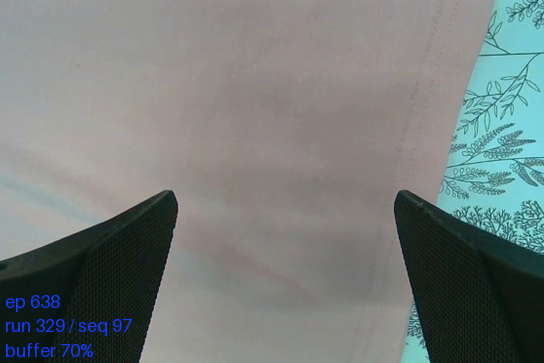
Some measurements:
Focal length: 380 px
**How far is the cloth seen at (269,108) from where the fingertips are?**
about 6.9 cm

